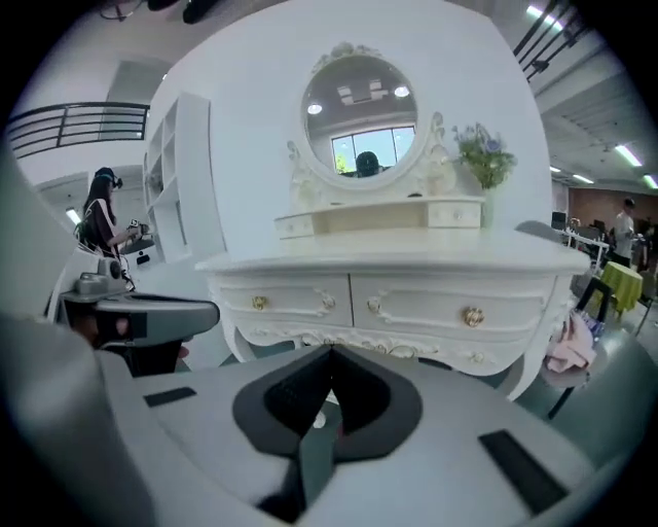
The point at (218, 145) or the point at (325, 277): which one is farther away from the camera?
the point at (218, 145)
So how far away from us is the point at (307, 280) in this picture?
26.4 cm
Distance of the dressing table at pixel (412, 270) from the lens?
19.1 cm
